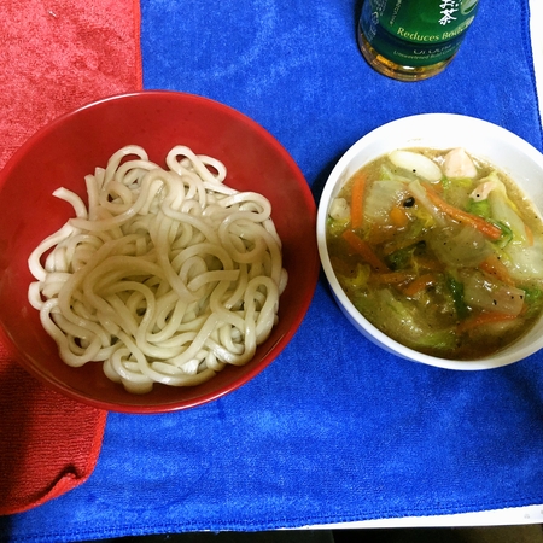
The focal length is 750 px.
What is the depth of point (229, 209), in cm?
46.9
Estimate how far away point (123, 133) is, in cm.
45.7
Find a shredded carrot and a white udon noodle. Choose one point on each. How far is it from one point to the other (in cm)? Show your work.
Shredded carrot: at (465, 216), depth ~ 43.8 cm
White udon noodle: at (161, 272), depth ~ 44.6 cm
Offset in the image plane ~ 18.1 cm
Depth offset = 44.6 - 43.8 = 0.8 cm
Total distance = sqrt(offset in the image plane**2 + depth offset**2) = sqrt(18.1**2 + 0.8**2) = 18.1 cm
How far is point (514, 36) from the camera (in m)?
0.539
